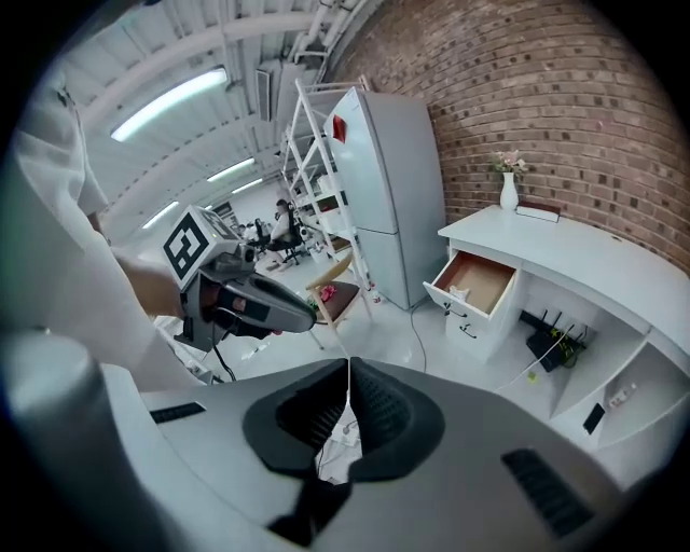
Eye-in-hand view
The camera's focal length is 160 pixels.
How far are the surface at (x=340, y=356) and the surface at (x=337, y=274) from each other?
Approximately 30 inches

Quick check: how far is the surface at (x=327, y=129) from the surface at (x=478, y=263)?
Approximately 56 inches

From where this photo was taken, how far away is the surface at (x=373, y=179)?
Approximately 37 inches

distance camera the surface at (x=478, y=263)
Approximately 29 inches

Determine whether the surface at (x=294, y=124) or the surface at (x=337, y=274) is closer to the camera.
The surface at (x=337, y=274)

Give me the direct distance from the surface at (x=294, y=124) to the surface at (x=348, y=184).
Approximately 45 inches

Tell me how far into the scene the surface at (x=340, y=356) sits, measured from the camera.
Approximately 48 inches

